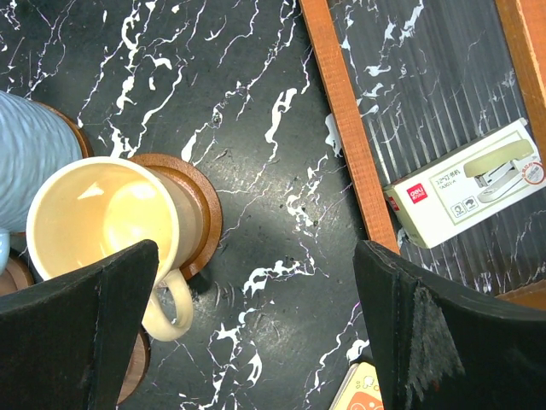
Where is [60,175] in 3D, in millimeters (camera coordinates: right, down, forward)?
(-113, -17, 176)

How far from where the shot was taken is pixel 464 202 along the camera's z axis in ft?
0.830

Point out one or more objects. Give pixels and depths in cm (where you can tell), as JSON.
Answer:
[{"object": "yellow-cream cup", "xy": [103, 222], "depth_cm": 23.6}, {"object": "stapler box", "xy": [465, 183], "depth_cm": 25.4}, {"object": "brown coaster", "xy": [200, 214]}]

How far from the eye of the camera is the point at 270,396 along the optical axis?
0.287 m

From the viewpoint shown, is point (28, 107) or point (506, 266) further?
point (506, 266)

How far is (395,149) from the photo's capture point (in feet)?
0.968

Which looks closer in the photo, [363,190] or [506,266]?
[363,190]

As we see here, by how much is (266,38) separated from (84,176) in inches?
7.57

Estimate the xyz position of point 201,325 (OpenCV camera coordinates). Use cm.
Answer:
(-6.1, 10.0, 28.4)

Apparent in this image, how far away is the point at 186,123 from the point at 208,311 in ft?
0.526

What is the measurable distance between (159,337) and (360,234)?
18.1 cm

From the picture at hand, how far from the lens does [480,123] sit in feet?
0.983

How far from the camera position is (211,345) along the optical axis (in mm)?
284

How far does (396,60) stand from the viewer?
29.7cm

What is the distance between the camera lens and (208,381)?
0.931ft

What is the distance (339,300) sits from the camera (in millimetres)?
292

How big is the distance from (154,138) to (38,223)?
126 millimetres
